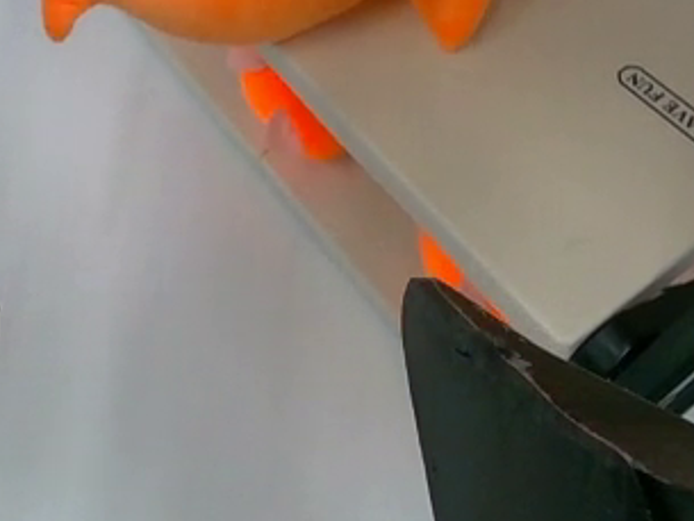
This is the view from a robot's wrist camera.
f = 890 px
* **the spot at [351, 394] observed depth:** 52 centimetres
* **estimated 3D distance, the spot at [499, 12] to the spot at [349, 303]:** 25 centimetres
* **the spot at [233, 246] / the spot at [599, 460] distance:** 49 centimetres
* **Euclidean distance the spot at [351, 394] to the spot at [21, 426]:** 20 centimetres
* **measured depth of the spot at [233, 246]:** 57 centimetres
